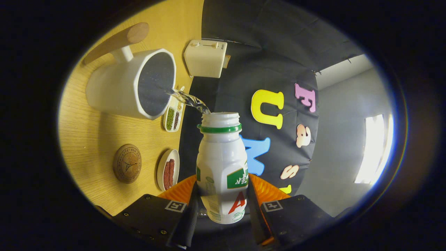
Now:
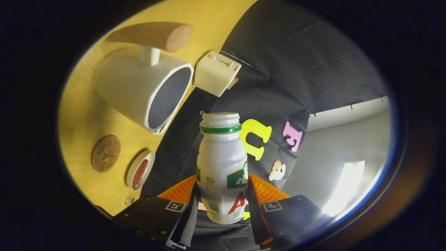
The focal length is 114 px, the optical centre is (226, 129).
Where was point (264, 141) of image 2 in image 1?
[280, 108]
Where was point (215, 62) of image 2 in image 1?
[200, 48]
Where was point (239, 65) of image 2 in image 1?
[225, 43]
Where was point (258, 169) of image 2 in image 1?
[283, 138]
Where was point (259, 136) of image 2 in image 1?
[273, 104]
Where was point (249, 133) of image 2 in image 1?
[262, 103]
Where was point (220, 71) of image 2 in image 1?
[208, 54]
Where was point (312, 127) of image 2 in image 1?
[323, 84]
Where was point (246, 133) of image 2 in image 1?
[259, 104]
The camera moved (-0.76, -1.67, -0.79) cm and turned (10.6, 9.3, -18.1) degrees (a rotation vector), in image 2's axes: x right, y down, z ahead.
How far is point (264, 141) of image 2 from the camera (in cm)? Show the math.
Match in image 1: (280, 108)
Lens distortion: too large to triangulate
Depth ≈ 103.9 cm
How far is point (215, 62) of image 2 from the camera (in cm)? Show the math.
Match in image 1: (200, 48)
Lens distortion: too large to triangulate
Depth ≈ 45.1 cm
